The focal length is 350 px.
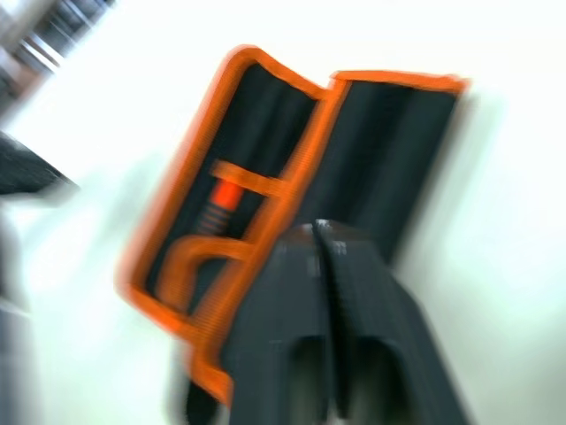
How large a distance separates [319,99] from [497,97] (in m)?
0.09

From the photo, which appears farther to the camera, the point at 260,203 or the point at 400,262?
the point at 260,203

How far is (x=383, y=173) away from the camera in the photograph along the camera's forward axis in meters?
0.16

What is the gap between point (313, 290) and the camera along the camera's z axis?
0.06 m

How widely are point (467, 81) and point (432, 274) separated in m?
0.10

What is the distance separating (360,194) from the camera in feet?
0.52

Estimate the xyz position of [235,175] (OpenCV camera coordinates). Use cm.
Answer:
(-2.7, -1.9, 19.3)

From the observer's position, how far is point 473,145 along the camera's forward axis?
148 mm

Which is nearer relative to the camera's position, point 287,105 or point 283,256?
point 283,256

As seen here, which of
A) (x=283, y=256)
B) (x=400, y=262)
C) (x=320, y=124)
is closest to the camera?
(x=283, y=256)

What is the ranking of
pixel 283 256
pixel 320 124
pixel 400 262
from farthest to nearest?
pixel 320 124, pixel 400 262, pixel 283 256

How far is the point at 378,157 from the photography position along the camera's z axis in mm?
163

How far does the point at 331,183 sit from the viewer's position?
16.5cm

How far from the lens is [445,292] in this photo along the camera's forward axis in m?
0.13

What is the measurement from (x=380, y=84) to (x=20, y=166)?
20.4cm

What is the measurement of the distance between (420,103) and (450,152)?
0.03 meters

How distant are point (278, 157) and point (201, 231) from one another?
59 millimetres

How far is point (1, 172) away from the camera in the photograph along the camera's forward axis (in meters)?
0.19

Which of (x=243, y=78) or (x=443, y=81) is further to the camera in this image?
(x=243, y=78)

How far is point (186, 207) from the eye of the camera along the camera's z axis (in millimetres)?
200

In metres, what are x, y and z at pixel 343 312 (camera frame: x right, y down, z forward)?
(0.011, 0.018, 0.062)

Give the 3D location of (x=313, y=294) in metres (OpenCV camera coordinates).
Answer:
(0.005, 0.015, 0.062)

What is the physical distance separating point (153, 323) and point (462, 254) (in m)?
0.17
